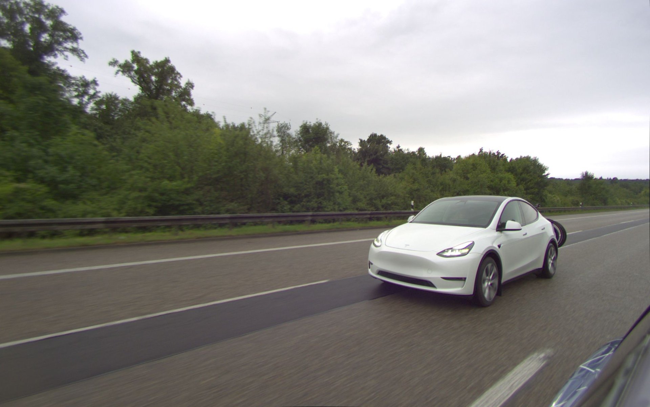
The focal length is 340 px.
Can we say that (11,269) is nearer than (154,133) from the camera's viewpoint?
Yes

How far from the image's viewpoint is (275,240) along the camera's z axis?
1159cm

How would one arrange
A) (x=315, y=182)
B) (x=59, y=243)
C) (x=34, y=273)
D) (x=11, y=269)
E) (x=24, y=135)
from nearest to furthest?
(x=34, y=273) < (x=11, y=269) < (x=59, y=243) < (x=24, y=135) < (x=315, y=182)

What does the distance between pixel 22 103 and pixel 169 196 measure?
7.34 m

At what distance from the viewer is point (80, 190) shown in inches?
532

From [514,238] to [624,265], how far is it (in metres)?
4.70

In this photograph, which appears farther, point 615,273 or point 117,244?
point 117,244

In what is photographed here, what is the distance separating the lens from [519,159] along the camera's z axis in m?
45.8

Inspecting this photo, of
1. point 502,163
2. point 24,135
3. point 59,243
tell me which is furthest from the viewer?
point 502,163

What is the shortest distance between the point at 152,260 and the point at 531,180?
158ft

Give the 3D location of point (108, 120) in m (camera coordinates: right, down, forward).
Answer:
(-31.23, -11.21, 49.43)

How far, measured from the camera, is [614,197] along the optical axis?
7469cm

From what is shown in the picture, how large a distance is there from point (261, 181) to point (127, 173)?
19.3 ft

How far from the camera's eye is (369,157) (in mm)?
55682

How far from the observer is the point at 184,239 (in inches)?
442

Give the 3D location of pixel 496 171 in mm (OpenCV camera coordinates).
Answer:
(21114, -3273, 40353)

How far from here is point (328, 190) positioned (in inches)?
856

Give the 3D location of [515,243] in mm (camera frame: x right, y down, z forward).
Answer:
(3131, 676, 5414)

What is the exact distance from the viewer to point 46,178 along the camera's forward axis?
12.4 m

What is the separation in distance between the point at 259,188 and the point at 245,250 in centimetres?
834

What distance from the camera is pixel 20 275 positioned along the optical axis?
6.24 meters

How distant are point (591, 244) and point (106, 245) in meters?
15.9
